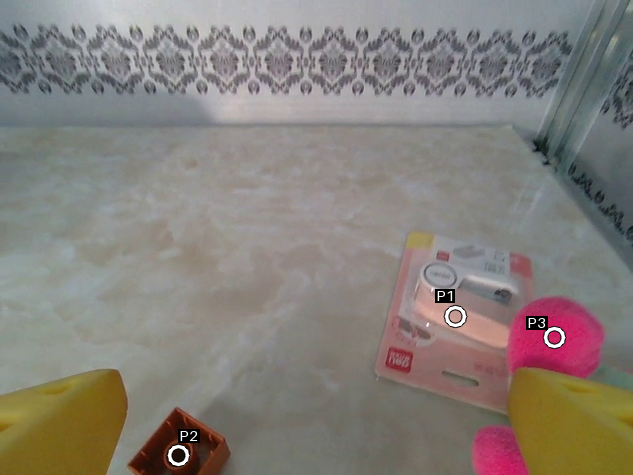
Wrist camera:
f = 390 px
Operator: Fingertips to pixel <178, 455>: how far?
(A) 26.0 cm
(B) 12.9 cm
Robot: B
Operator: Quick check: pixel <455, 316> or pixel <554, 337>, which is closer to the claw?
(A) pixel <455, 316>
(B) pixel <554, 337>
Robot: B
